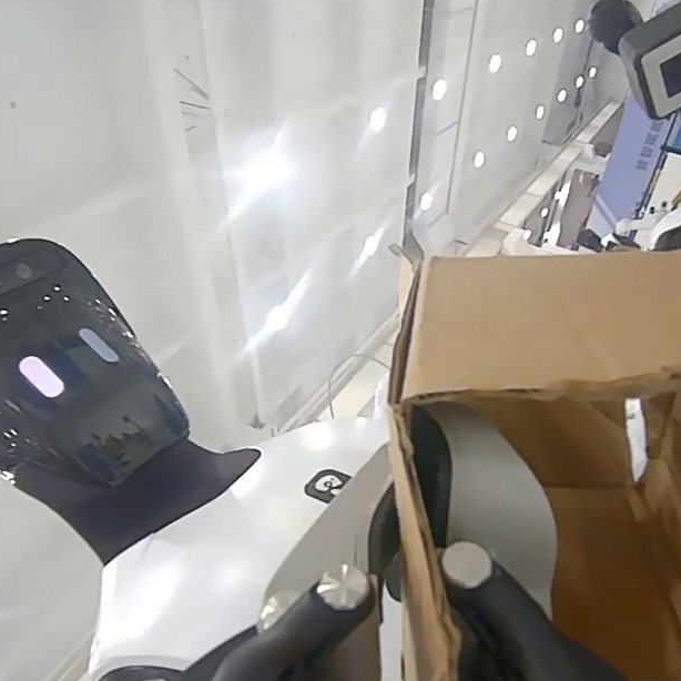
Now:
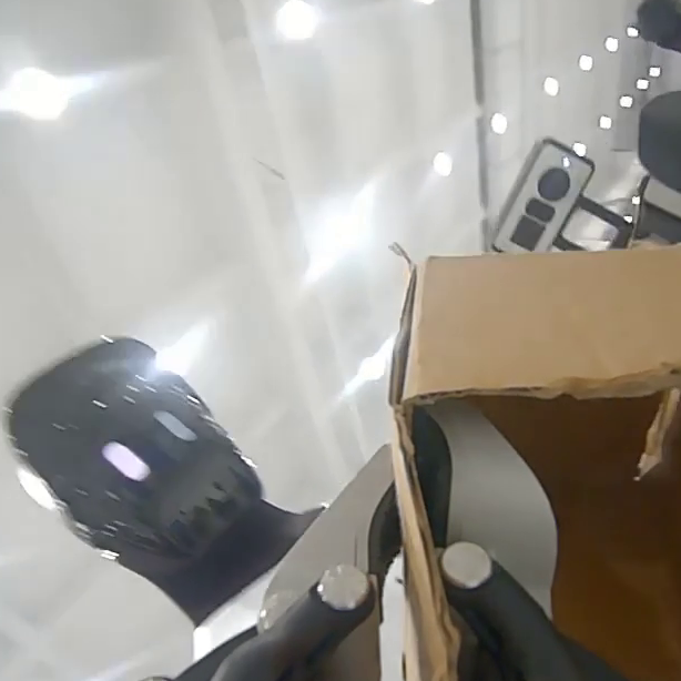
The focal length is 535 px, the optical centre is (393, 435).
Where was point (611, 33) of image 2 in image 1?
[560, 24]
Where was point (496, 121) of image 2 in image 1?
[437, 86]
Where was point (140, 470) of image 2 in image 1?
[55, 388]
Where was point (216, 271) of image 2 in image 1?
[123, 185]
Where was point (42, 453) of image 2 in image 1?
out of view
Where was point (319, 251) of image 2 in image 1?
[238, 186]
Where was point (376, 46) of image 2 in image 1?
out of view
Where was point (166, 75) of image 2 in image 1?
out of view
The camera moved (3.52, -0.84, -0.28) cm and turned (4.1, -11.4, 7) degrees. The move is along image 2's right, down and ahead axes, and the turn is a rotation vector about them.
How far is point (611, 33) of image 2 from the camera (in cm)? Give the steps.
Match in image 1: (560, 24)
Lens distortion: too large to triangulate
Depth ≈ 622.5 cm
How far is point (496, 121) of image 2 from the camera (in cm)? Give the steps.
Match in image 1: (437, 86)
Lens distortion: small
With the camera's turn undone = (437, 86) rotated by (-4.1, 11.4, -7) degrees = (502, 120)
Disparity in x = 502 - 496 = 6 px, too small to triangulate
Depth ≈ 546.4 cm
